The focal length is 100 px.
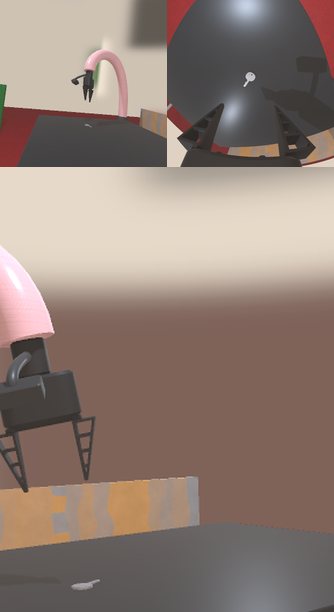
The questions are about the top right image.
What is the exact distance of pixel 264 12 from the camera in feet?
0.615

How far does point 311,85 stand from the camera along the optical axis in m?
0.253

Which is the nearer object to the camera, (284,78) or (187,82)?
(284,78)

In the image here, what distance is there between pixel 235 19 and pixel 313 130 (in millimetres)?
517

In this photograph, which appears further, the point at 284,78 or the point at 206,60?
the point at 206,60

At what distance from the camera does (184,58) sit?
1.013ft

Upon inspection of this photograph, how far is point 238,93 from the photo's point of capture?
0.329 metres

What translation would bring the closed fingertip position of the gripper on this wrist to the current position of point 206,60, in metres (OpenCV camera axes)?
(-0.138, -0.109, 0.141)

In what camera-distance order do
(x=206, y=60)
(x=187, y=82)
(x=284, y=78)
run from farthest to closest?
(x=187, y=82) → (x=206, y=60) → (x=284, y=78)

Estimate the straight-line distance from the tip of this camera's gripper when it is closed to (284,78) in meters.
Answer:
0.156

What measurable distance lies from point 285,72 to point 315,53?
95mm

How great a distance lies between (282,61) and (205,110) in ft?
1.314

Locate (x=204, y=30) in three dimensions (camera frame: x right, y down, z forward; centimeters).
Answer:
(-13.5, -15.2, 24.0)

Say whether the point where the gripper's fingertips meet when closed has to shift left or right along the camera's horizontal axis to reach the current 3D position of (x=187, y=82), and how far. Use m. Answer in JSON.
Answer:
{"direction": "left", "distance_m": 0.267}

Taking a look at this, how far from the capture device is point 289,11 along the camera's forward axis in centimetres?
17.3

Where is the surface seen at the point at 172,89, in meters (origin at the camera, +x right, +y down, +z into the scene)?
(-0.434, 0.033, 0.439)

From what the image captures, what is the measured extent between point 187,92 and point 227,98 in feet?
0.731

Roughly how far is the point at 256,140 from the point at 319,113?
356 millimetres

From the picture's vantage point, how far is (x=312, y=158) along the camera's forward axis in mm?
342

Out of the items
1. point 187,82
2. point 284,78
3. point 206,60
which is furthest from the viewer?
point 187,82

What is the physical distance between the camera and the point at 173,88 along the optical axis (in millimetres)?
430

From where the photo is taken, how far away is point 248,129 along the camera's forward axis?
17.29 inches

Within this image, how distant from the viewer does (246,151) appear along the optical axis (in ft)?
2.149

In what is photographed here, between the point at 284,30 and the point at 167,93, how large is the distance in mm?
704

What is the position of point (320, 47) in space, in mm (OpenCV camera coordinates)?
(174, -90, 193)
